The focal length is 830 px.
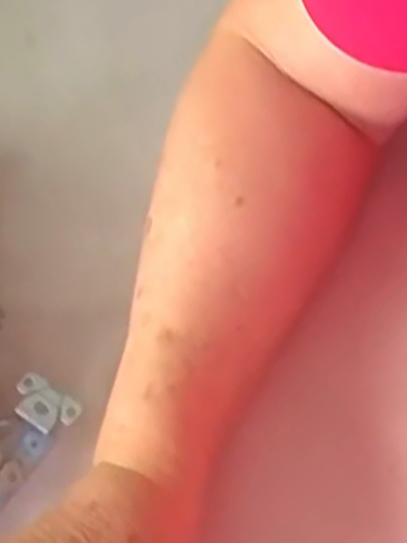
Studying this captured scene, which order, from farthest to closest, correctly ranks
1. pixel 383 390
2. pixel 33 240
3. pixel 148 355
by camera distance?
pixel 33 240 → pixel 383 390 → pixel 148 355

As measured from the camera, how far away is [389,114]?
0.404 meters

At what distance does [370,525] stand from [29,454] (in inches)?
6.37

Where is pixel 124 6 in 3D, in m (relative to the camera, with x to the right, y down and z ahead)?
(-0.048, -0.164, 0.527)

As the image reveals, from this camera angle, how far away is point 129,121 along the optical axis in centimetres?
50.0

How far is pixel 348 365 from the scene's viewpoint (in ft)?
1.281

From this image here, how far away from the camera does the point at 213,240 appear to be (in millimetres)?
365

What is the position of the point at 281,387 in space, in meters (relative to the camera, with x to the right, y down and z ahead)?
(0.036, 0.054, 0.378)

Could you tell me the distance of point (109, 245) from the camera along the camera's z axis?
451 millimetres

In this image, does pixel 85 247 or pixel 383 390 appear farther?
pixel 85 247

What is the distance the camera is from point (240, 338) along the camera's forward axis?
1.185 feet

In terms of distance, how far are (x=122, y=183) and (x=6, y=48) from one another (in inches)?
4.41

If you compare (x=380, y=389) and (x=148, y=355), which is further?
(x=380, y=389)

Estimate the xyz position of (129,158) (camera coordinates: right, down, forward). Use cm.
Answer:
(-4.1, -6.4, 47.8)

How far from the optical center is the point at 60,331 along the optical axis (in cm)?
42.3

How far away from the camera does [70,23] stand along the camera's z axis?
519 millimetres

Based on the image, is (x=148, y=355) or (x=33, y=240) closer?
(x=148, y=355)

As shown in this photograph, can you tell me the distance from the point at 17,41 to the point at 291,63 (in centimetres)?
19.6

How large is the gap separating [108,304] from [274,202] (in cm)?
10.9

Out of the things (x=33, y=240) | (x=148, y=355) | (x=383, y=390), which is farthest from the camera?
(x=33, y=240)

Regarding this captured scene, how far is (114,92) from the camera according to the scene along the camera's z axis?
50.5 cm

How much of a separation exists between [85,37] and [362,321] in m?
0.250

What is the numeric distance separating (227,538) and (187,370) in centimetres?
7.8
